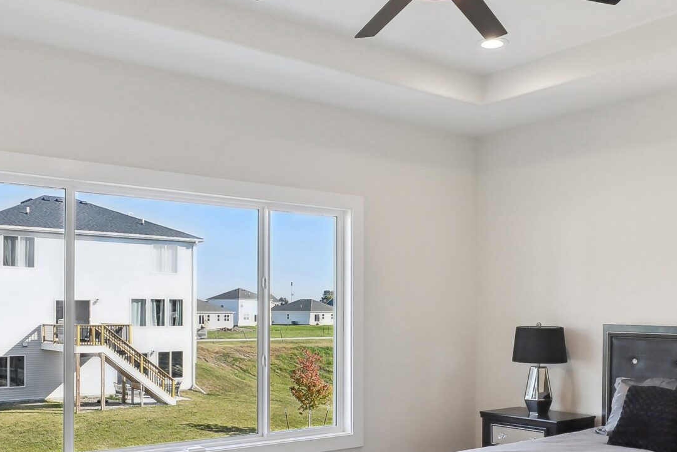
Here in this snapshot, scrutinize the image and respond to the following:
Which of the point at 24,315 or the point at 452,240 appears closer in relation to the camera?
the point at 24,315

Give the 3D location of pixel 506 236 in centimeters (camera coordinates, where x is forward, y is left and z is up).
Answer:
(541, -115, -8)

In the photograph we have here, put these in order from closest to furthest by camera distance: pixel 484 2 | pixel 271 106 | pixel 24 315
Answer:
pixel 484 2, pixel 24 315, pixel 271 106

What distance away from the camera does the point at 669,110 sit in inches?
179

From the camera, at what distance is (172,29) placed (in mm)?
3616

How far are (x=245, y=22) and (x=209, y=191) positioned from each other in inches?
36.2

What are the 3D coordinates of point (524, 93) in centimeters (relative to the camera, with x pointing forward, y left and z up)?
(464, -107, 74)

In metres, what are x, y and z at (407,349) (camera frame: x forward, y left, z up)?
(5.12, -0.45, -0.82)

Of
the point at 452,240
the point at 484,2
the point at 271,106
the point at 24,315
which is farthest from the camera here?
the point at 452,240

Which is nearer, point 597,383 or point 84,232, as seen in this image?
point 84,232

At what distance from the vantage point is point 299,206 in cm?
470

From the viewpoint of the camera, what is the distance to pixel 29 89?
3.74m

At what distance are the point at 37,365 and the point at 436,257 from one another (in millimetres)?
2671

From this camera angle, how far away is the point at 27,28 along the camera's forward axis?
11.8ft

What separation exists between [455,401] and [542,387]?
0.76 m

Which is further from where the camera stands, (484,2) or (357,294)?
(357,294)

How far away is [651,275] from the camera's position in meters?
4.54

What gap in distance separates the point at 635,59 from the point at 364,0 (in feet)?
4.70

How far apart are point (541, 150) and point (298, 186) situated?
5.49ft

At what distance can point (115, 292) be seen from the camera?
13.4ft

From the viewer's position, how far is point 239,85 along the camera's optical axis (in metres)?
4.43

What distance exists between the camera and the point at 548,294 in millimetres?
5098

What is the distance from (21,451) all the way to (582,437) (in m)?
2.80
